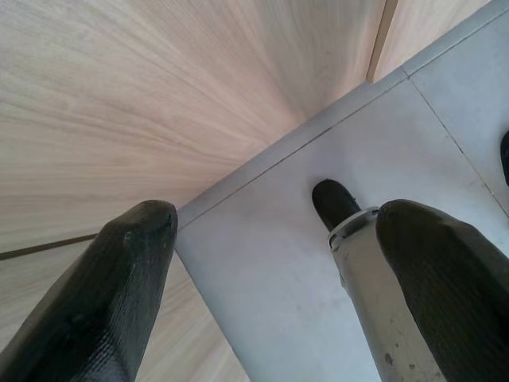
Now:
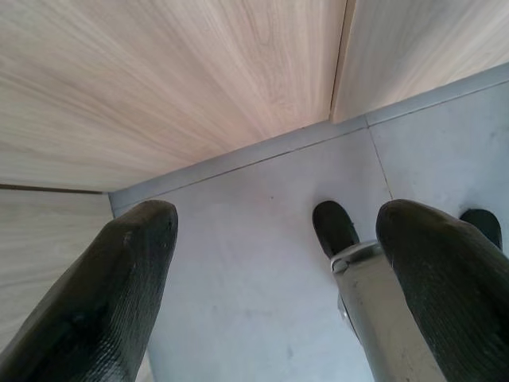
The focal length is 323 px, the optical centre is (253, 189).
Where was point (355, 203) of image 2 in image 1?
[416, 160]
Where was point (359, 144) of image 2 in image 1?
[404, 98]
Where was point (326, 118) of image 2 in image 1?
[363, 80]
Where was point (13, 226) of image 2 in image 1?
hidden
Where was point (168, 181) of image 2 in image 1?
[216, 193]
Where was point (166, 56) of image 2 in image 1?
[221, 49]
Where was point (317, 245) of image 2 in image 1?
hidden
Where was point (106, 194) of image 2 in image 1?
hidden
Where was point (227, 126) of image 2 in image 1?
[272, 116]
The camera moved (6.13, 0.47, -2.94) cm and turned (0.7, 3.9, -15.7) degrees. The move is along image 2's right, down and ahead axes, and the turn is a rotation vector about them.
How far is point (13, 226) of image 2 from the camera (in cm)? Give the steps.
Same point in image 1: hidden, so can't triangulate
Depth ≈ 46.2 cm
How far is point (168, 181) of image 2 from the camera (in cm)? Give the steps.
Same point in image 1: (216, 193)
Lens distortion: small
With the camera's turn undone = (216, 193) rotated by (-0.7, -3.9, 15.7) degrees = (194, 184)
Disparity in x = 194 - 168 = 26 px
Pixels from centre = 194 - 253 = -59 px
Depth = (focal length × move right - pixels from centre × move ahead) / disparity = (323 × 6.13 - (-59) × (-2.94)) / 26 = (1979.99 - 173.46) / 26 = 1806.53 / 26 = 69.5 cm
